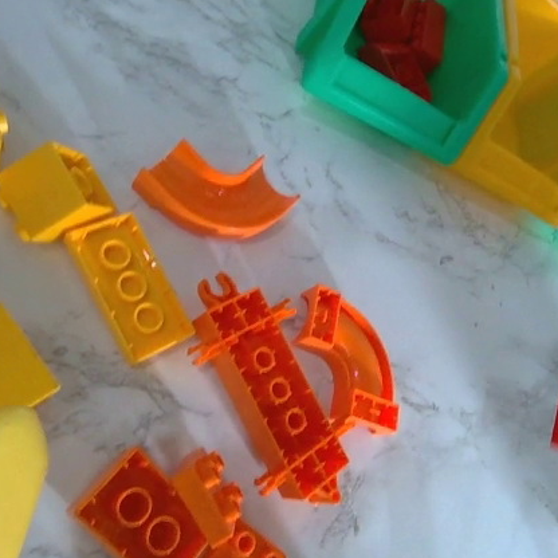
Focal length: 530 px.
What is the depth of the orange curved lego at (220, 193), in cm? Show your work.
True size ≈ 8.2 cm
Opposite edges: (137, 175), (289, 208)
Size in pixels = √((289 - 137)² + (208 - 175)²) = 156 px
Distance = focal length · true size / size in pixels = 530 · 8.2 / 156 = 27.9 cm
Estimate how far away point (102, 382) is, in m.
0.225
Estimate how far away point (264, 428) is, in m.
0.235
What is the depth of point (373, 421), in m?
0.273
